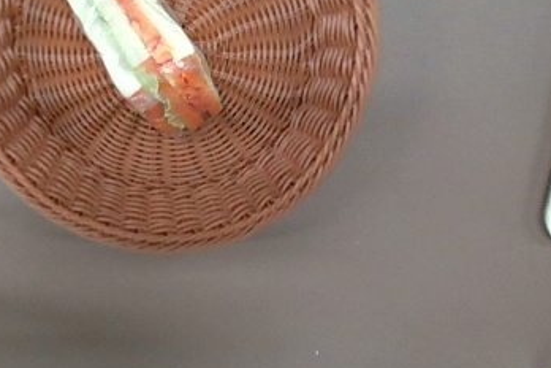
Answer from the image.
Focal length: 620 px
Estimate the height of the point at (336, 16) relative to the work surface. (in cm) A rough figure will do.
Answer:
3
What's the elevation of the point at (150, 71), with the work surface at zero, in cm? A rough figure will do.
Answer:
12
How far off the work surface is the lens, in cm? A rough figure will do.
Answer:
48
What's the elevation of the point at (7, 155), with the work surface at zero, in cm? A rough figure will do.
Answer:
5
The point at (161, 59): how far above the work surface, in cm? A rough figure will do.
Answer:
12
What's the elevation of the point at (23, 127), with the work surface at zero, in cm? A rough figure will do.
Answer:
3
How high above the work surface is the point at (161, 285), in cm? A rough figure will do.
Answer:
0
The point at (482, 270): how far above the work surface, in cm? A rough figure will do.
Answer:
0
